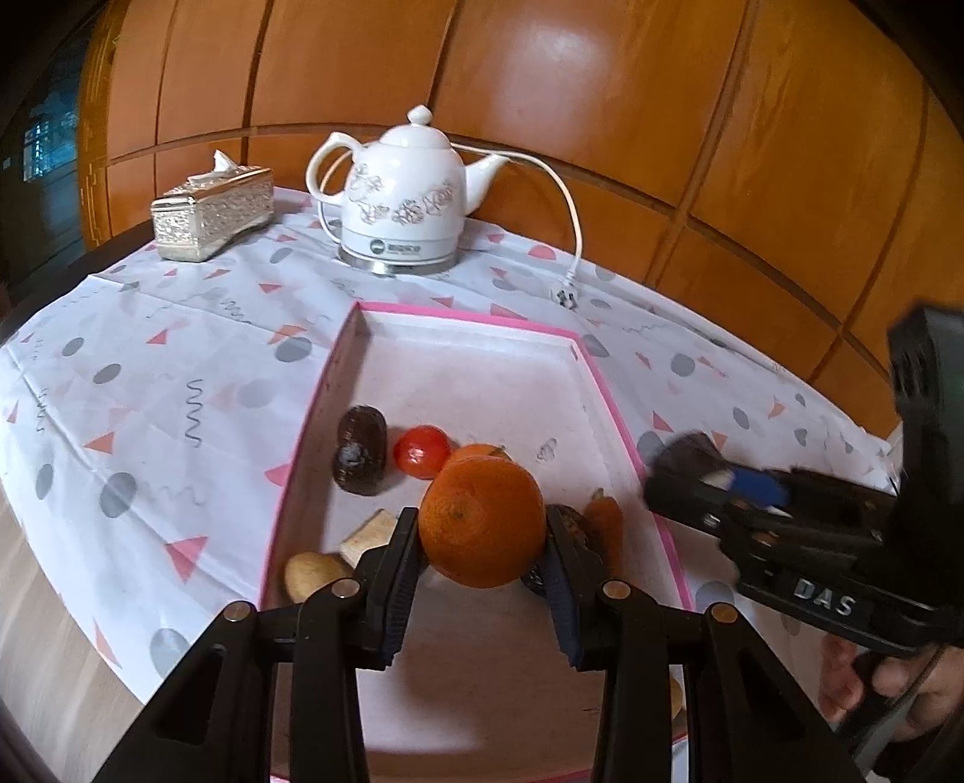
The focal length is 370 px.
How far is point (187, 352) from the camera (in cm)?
22.9
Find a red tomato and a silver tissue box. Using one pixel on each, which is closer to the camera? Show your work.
Red tomato: pixel (421, 450), depth ≈ 18.6 cm
Silver tissue box: pixel (210, 210), depth ≈ 31.7 cm
Depths: 18.6 < 31.7
Closer: red tomato
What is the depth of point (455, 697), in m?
0.121
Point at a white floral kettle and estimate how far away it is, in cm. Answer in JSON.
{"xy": [403, 199], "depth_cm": 32.5}
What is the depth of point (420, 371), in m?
0.264
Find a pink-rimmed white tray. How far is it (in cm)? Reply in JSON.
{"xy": [482, 323], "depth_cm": 29.1}
